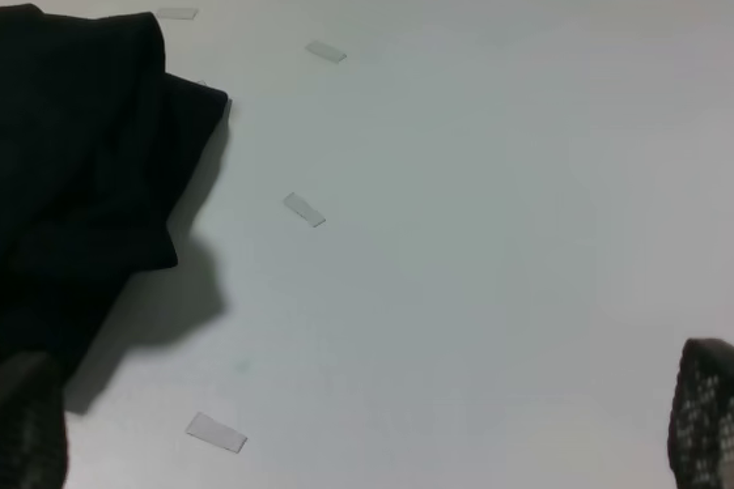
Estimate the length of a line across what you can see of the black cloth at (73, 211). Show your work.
True span ≈ 20.2 cm
Opposite edges: (73, 18), (73, 369)
Span in pixels = 369 − 18 = 351 px
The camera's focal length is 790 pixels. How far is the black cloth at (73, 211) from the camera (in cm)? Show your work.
Depth = focal length × true span ÷ span in pixels = 790 × 20.2 ÷ 351 = 45.5 cm
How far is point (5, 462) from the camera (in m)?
0.098
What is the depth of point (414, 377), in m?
0.412
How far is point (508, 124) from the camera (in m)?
0.520
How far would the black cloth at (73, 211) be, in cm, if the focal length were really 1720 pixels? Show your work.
Depth = focal length × true span ÷ span in pixels = 1720 × 20.2 ÷ 351 = 99.0 cm
